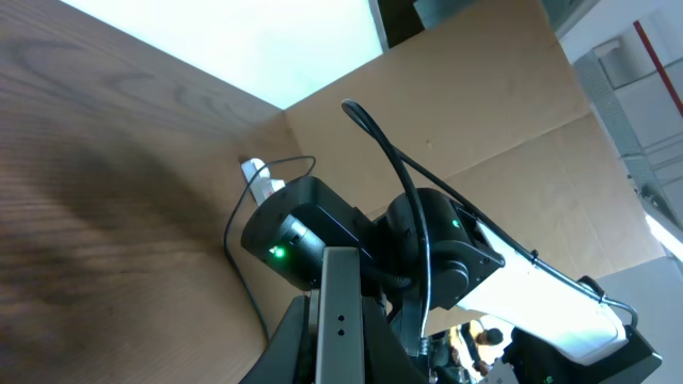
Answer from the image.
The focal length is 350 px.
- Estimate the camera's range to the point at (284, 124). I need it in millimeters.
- I'd say 1086 millimeters.
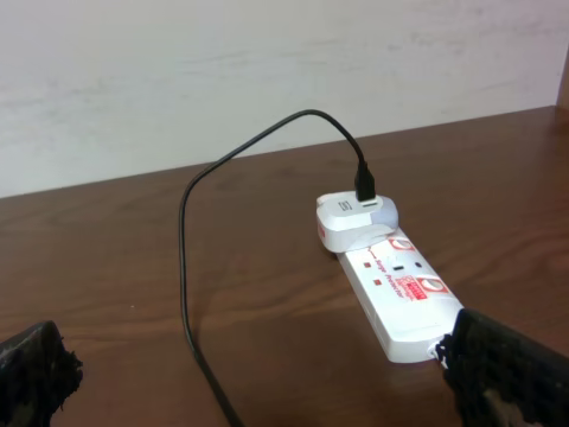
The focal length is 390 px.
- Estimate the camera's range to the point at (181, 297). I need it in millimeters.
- I'd say 341 millimeters.
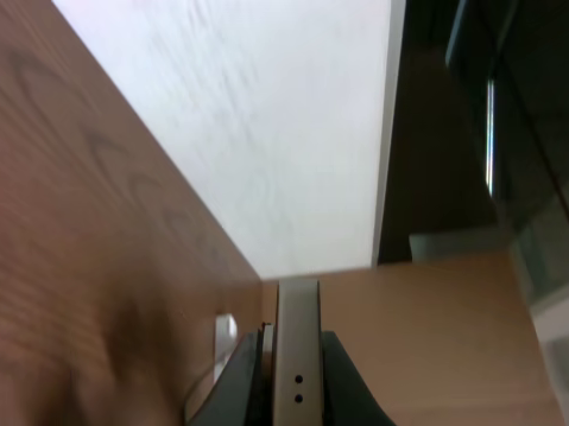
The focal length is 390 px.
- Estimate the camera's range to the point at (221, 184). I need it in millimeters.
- I'd say 752 millimeters.
